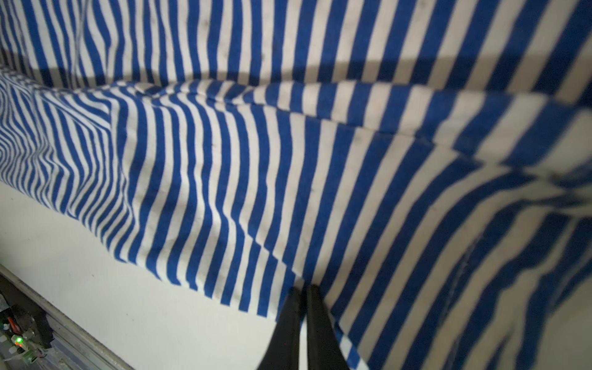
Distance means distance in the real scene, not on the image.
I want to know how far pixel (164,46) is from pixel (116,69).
Approximately 3.6 cm
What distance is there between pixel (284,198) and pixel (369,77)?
Approximately 5.9 cm
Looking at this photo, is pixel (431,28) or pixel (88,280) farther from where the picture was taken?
Pixel (88,280)
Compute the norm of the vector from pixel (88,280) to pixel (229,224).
Approximately 18.7 cm
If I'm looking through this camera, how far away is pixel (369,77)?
Approximately 7.1 cm
